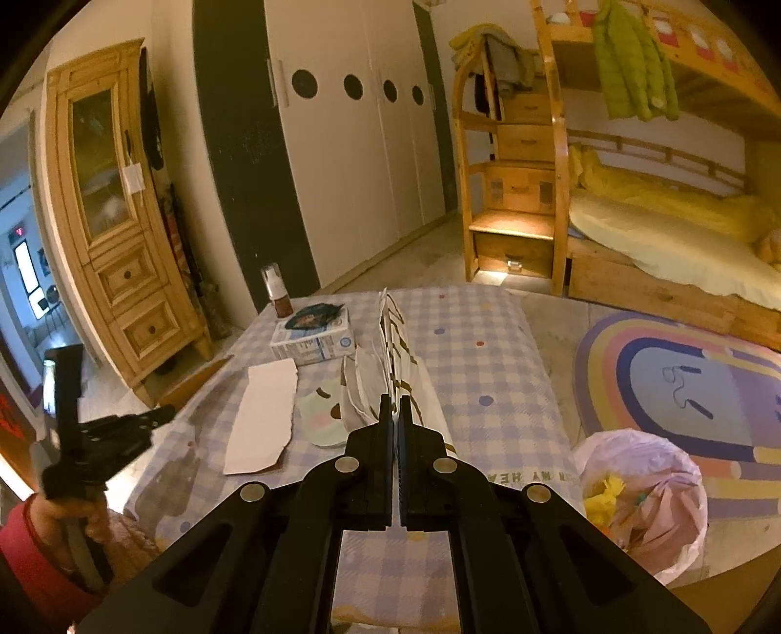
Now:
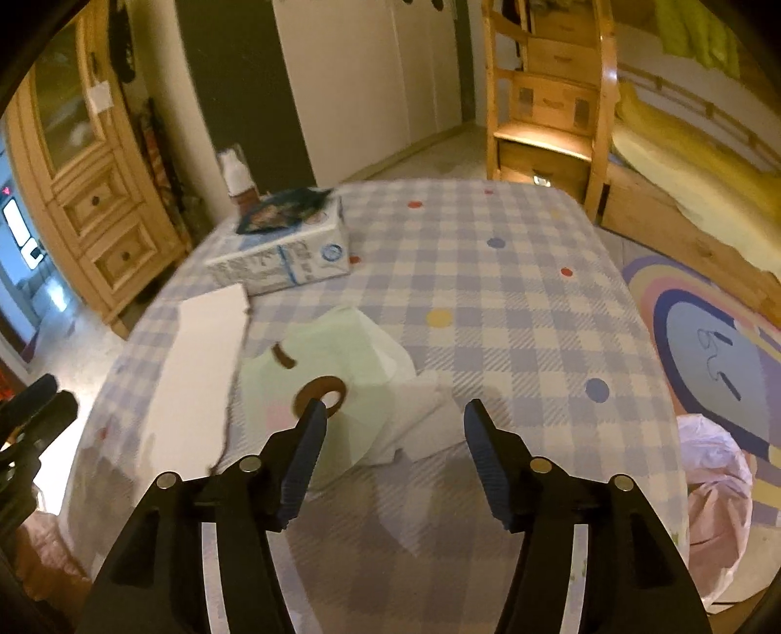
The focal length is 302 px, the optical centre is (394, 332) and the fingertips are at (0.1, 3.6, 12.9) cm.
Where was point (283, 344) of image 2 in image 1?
[322, 388]
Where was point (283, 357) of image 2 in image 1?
[323, 393]
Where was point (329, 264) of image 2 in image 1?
[344, 348]
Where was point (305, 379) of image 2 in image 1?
[335, 403]
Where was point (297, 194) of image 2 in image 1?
[324, 308]
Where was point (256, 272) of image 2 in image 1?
[302, 352]
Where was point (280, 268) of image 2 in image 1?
[316, 350]
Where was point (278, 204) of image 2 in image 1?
[315, 314]
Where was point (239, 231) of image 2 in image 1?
[287, 327]
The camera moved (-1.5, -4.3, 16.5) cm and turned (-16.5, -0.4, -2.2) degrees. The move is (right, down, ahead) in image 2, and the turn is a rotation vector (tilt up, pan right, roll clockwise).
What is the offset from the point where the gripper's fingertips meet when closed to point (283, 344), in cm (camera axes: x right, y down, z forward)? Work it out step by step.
Match in image 1: (322, 388)
Lens distortion: small
Without the rotation = (322, 388) rotated by (16.5, 0.4, 2.2) degrees = (325, 298)
Parallax in y = 298 − 344 = -46 px
Pixels from centre = 298 − 332 = -34 px
Depth = (focal length × move down − pixels from centre × move ahead) ÷ parallax = (302 × (-4.3) − (-34) × 16.5) ÷ (-46) = (-1298.6 − (-561)) ÷ (-46) = -737.6 ÷ (-46) = 16.0 cm
Right of the camera ≈ -6.2 cm
Down from the camera ≈ 0.7 cm
From the fingertips = (right, down, depth) − fingertips = (-6.2, 0.7, 16.0) − (0.1, 3.6, 12.9) = (-6.3, -2.9, 3.1) cm
Would the fingertips close on that exact spot? no
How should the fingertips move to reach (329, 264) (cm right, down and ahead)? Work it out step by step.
Match in image 1: (344, 348)
Lens distortion: small
Without the rotation = (344, 348) rotated by (16.5, 0.4, 2.2) degrees = (346, 258)
Parallax in x = 346 − 329 = 17 px
Pixels from centre = 346 − 394 = -48 px
Depth = (focal length × move right − pixels from centre × move ahead) ÷ parallax = (302 × (-1.5) − (-48) × 16.5) ÷ 17 = (-453 − (-792)) ÷ 17 = 339 ÷ 17 = 19.9 cm
Right of the camera ≈ -4.4 cm
Down from the camera ≈ -4.6 cm
From the fingertips = (right, down, depth) − fingertips = (-4.4, -4.6, 19.9) − (0.1, 3.6, 12.9) = (-4.5, -8.2, 7.0) cm
Would the fingertips close on that exact spot? no
